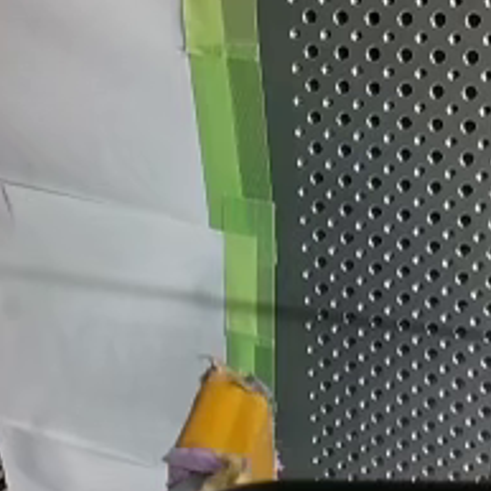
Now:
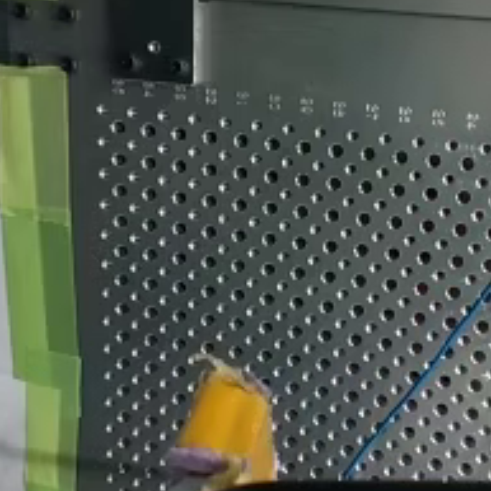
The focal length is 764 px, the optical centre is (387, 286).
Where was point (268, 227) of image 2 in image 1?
[470, 43]
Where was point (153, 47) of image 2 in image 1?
out of view
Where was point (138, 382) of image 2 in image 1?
[334, 226]
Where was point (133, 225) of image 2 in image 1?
[324, 54]
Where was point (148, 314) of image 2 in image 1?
[342, 152]
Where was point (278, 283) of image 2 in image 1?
[480, 108]
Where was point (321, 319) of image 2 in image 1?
out of view
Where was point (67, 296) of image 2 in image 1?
[259, 138]
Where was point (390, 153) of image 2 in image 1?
out of view
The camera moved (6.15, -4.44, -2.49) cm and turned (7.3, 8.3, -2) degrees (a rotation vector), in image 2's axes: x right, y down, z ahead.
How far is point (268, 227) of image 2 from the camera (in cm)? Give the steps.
In image 1: (470, 43)
Lens distortion: small
Without the rotation = (470, 43) rotated by (-7.3, -8.3, 2) degrees = (364, 149)
Shift in x = 364 - 268 = 96 px
Pixels from centre = 364 - 387 = -23 px
Depth = (focal length * move right - pixels from centre * move ahead) / shift = (764 * 6.15 - (-23) * (-2.49)) / 96 = (4698.6 - 57.27) / 96 = 4641.33 / 96 = 48.3 cm
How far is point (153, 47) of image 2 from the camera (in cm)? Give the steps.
In image 1: out of view, so can't triangulate
Estimated depth ≈ 46.1 cm
